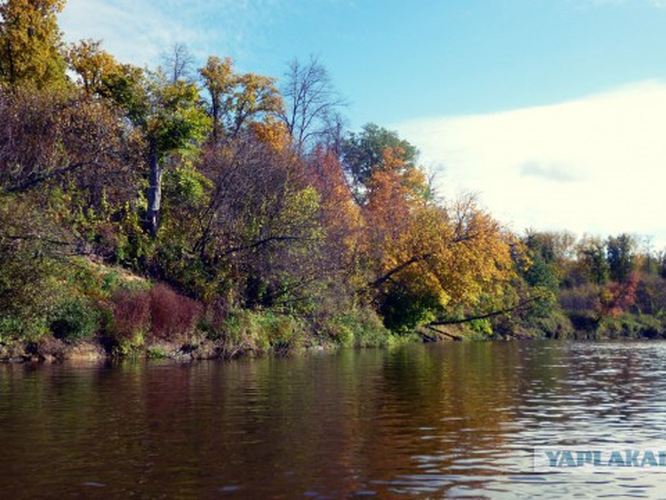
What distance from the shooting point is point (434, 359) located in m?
39.2

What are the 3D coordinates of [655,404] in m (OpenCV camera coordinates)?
(7.77, 3.73, 19.22)

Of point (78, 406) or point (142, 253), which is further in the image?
point (142, 253)

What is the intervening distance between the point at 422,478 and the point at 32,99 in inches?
1512

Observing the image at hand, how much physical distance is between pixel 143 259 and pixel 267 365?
1314cm

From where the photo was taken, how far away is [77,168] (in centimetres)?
3992

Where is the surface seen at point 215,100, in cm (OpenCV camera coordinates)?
(-917, -1166, 6208)

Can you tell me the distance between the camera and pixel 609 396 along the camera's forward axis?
20939 mm

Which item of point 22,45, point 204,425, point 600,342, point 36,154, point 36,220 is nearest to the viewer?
point 204,425

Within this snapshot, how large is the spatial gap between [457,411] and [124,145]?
30193mm

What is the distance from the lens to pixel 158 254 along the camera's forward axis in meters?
42.3

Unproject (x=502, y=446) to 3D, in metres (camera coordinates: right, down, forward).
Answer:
(2.78, 3.22, 13.06)

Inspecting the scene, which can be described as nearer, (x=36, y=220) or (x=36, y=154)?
(x=36, y=220)

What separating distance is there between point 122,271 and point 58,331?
23.4 feet

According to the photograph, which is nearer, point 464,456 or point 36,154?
point 464,456

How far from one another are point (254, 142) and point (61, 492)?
40856mm

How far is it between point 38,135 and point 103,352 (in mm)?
14079

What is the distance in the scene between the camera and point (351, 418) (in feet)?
53.4

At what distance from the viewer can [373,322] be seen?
184ft

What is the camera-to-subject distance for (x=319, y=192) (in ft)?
179

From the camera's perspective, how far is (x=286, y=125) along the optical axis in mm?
67093

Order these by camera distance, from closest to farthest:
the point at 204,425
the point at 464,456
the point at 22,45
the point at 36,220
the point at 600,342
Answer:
the point at 464,456, the point at 204,425, the point at 36,220, the point at 22,45, the point at 600,342

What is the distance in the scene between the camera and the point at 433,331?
232 ft
